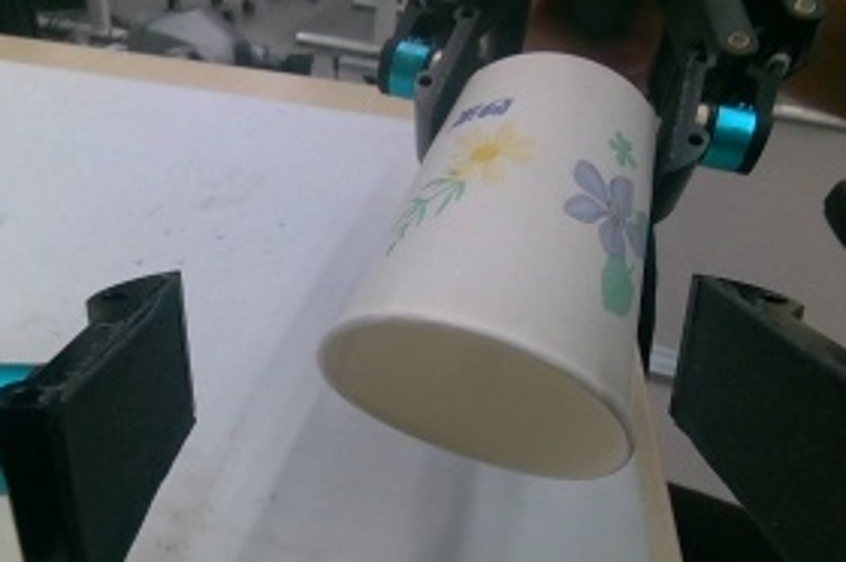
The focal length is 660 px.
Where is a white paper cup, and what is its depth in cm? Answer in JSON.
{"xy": [478, 345], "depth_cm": 11.7}
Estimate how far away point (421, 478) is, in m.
0.223
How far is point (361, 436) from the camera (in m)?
0.236
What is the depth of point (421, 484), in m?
0.221
